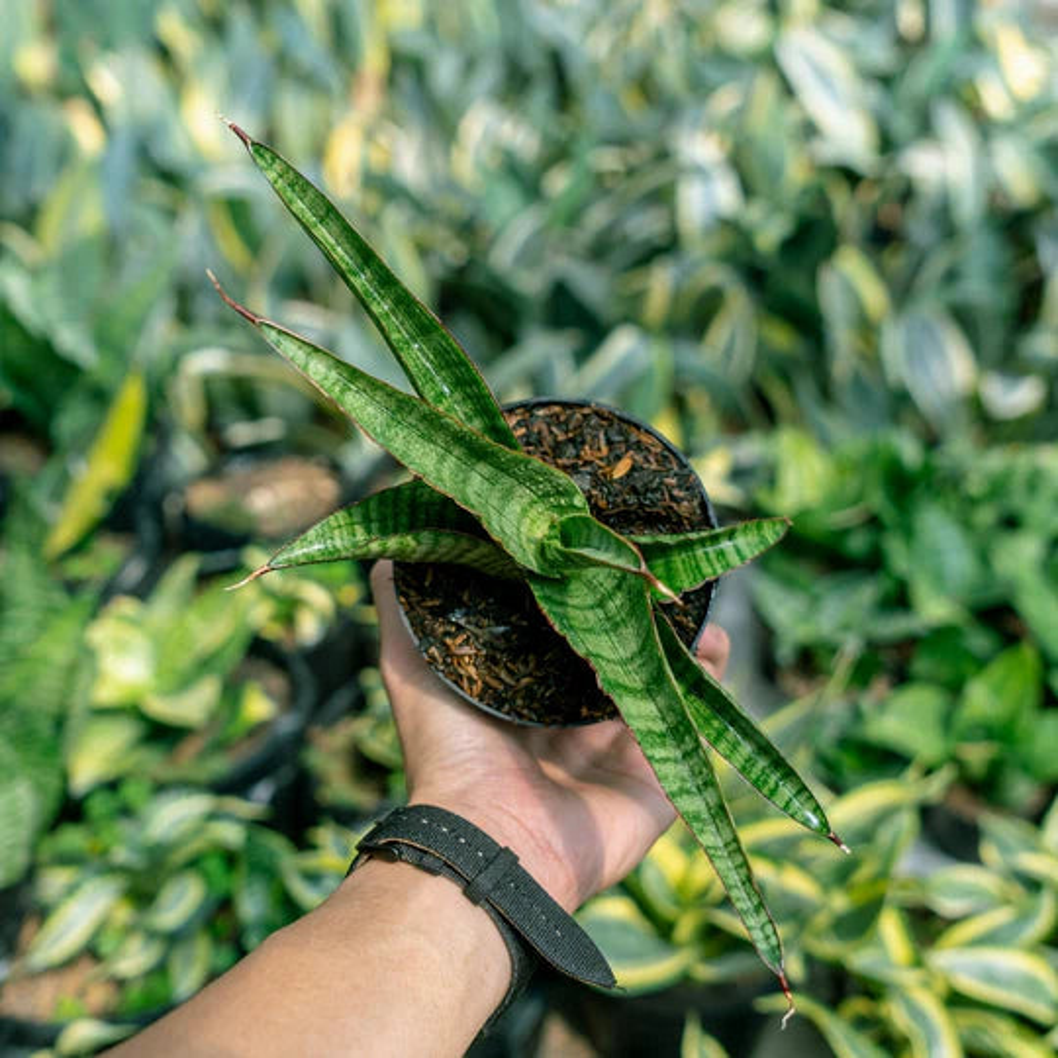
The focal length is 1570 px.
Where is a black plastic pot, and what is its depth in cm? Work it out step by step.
Pixel: (573, 661)
Opposite edges: (467, 700), (667, 441)
Span in pixels = √((667 − 467)² + (700 − 441)²) = 327 px
Real span ≈ 11.9 cm
Depth = focal length × real span ÷ span in pixels = 1570 × 11.9 ÷ 327 = 57.1 cm
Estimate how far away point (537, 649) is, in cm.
56.9
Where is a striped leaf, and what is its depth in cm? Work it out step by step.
Pixel: (655, 720)
Opposite edges: (577, 571), (784, 982)
Span in pixels = √((784 − 577)² + (982 − 571)²) = 460 px
Real span ≈ 14.7 cm
Depth = focal length × real span ÷ span in pixels = 1570 × 14.7 ÷ 460 = 50.2 cm
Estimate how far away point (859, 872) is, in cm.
74.7
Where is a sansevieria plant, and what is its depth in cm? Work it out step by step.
Pixel: (539, 543)
Opposite edges: (234, 126), (786, 990)
Span in pixels = √((786 − 234)² + (990 − 126)²) = 1025 px
Real span ≈ 33.6 cm
Depth = focal length × real span ÷ span in pixels = 1570 × 33.6 ÷ 1025 = 51.5 cm
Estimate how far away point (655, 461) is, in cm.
58.7
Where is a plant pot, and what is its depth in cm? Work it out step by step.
Pixel: (508, 614)
Opposite edges: (469, 700), (653, 430)
Span in pixels = √((653 − 469)² + (700 − 430)²) = 327 px
Real span ≈ 11.9 cm
Depth = focal length × real span ÷ span in pixels = 1570 × 11.9 ÷ 327 = 57.1 cm
